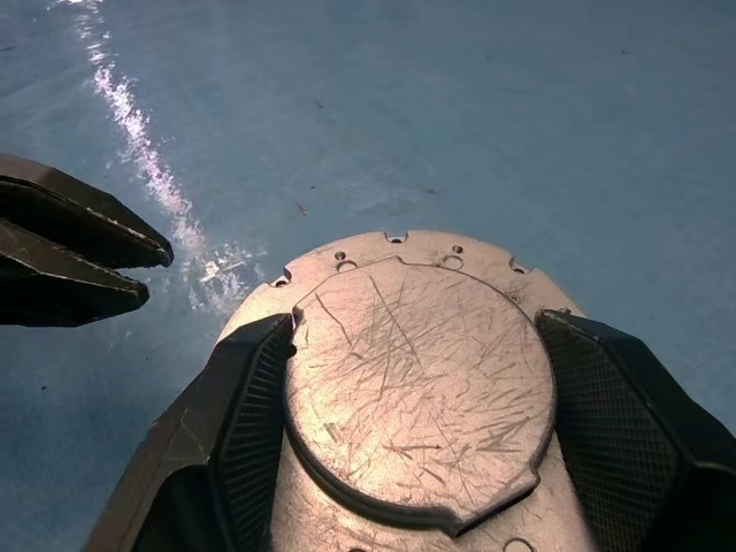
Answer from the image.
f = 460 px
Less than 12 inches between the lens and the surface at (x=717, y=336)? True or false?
True.

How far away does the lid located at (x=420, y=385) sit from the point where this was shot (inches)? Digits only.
3.5

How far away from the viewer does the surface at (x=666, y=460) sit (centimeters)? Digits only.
6.1

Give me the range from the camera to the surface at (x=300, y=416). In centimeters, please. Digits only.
8.7

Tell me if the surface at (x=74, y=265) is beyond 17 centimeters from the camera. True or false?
False.

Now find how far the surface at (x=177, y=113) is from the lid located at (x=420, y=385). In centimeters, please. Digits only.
24.9

